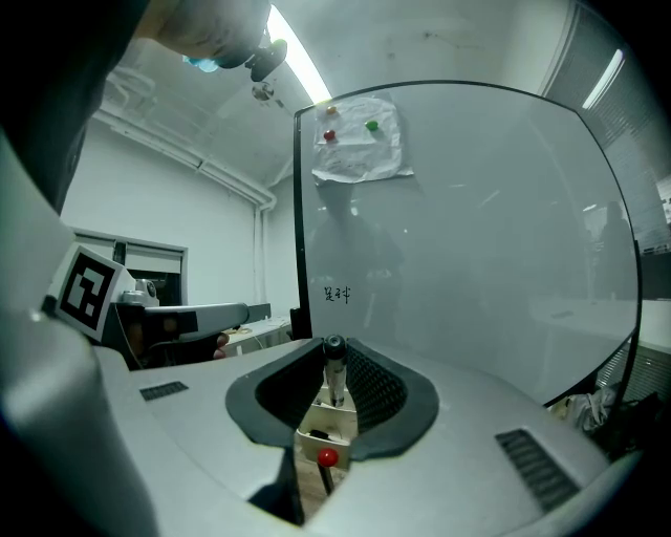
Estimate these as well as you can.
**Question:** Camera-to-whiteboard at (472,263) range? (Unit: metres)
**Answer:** Approximately 0.21 m.

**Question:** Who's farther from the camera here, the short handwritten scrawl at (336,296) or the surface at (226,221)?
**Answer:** The surface at (226,221).

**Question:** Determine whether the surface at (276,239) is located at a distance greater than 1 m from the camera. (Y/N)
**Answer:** Y.

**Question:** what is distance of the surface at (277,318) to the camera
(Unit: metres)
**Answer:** Approximately 2.50 m.

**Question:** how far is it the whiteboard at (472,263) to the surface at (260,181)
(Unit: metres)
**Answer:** Approximately 3.42 m.

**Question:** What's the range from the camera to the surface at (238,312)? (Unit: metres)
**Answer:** Approximately 0.15 m.

